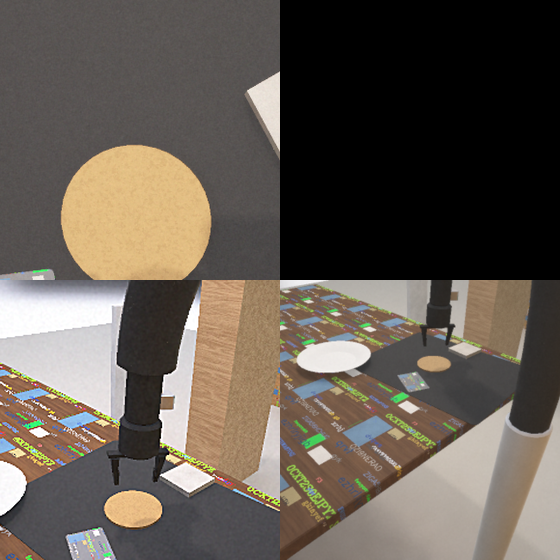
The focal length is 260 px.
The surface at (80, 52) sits 170 millimetres from the camera.
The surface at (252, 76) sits 144 millimetres from the camera.
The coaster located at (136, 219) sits 153 millimetres from the camera.
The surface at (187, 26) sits 155 millimetres from the camera.
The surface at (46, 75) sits 175 millimetres from the camera.
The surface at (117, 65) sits 164 millimetres from the camera.
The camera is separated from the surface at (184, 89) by 153 millimetres.
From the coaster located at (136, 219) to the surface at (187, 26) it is 116 millimetres.
